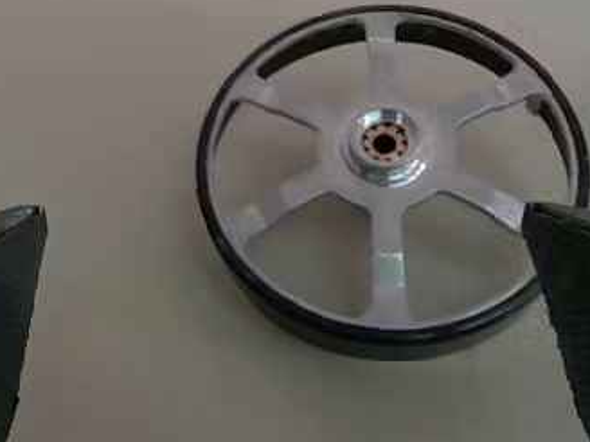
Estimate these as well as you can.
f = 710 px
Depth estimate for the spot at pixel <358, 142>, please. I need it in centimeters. About 15 centimeters
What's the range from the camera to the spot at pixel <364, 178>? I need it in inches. About 6 inches
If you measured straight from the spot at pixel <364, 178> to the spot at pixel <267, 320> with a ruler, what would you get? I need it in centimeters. About 4 centimeters
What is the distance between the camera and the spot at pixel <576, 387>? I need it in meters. About 0.09 meters
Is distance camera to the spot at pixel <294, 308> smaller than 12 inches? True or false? True
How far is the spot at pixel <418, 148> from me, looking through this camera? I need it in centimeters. About 15 centimeters
